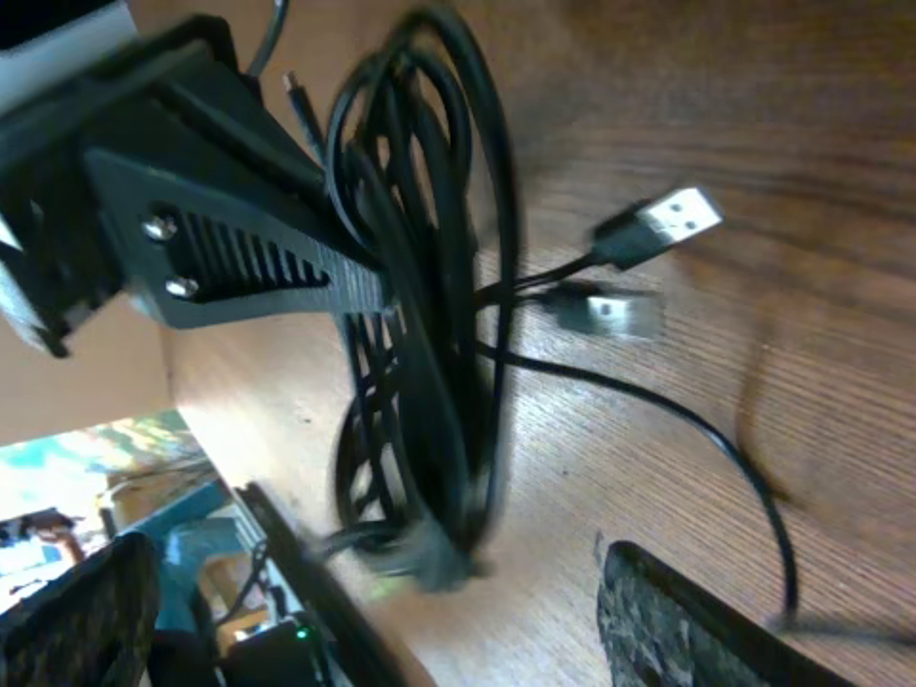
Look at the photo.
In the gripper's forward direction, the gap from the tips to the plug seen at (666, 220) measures 110 mm.
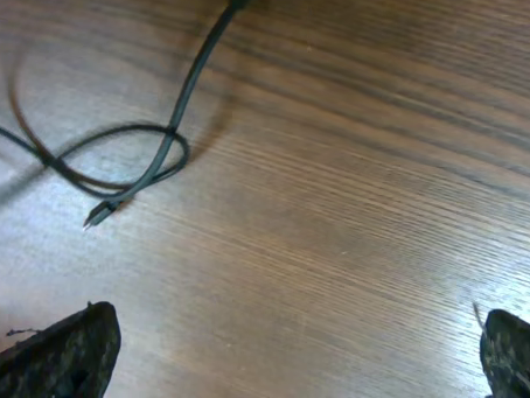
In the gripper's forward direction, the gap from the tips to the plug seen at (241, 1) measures 96 mm.
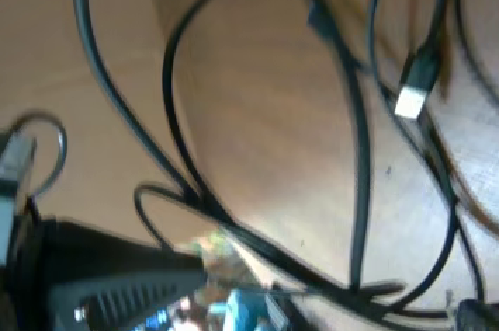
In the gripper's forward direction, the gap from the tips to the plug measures 139 mm.
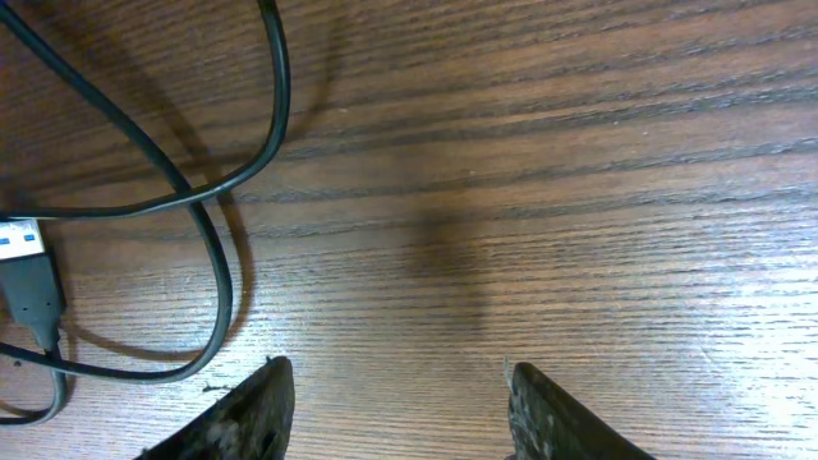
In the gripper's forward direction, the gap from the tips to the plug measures 52 mm.
